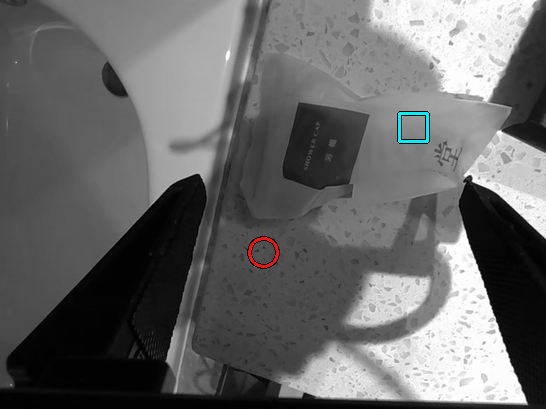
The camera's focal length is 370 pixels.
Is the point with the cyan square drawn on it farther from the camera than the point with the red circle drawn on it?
No
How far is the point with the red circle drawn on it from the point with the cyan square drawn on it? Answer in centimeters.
10
